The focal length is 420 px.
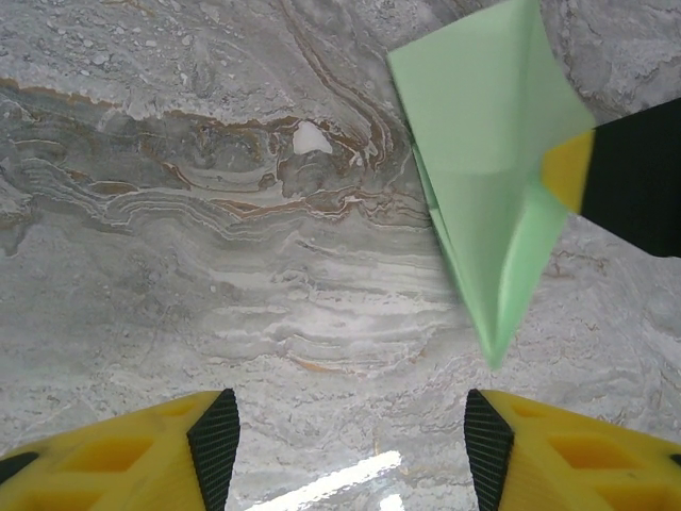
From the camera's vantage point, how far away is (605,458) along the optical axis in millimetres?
67

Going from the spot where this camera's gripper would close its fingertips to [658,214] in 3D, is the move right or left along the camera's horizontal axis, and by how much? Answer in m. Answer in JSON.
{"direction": "right", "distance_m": 0.114}

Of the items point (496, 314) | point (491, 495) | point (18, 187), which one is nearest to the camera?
point (491, 495)

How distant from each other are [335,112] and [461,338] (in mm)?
145

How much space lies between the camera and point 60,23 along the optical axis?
0.17m

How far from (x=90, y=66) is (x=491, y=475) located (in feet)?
0.67

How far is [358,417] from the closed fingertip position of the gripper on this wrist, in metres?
0.12

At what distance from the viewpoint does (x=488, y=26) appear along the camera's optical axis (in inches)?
9.88

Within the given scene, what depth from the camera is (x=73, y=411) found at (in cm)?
15.3

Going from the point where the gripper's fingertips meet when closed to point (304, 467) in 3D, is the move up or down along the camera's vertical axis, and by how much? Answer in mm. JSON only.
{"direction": "down", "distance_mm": 61}

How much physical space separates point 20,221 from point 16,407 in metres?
0.07

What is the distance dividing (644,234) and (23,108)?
0.24 m

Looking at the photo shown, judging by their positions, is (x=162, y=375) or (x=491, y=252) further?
(x=491, y=252)

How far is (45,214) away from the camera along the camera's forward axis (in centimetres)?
15.7

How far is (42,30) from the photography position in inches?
6.53

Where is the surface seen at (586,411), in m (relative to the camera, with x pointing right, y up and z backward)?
(0.164, -0.106, -0.281)

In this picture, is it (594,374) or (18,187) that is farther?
(594,374)

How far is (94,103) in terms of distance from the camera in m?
0.17

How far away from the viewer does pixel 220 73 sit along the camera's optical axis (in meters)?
0.20

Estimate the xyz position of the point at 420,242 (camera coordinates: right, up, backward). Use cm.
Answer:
(4.3, 0.8, -23.7)

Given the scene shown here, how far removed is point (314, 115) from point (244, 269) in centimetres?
8.9

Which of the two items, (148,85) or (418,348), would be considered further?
(418,348)

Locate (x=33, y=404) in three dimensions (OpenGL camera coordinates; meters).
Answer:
(-0.112, -0.053, -0.148)

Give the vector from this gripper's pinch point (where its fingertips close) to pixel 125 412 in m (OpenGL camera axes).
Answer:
(-0.087, -0.025, -0.067)

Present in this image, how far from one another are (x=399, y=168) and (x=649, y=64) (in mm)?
327

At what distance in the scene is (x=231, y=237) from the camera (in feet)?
0.62

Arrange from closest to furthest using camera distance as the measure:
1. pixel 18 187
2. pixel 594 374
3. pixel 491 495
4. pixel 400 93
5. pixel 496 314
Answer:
pixel 491 495
pixel 18 187
pixel 496 314
pixel 400 93
pixel 594 374
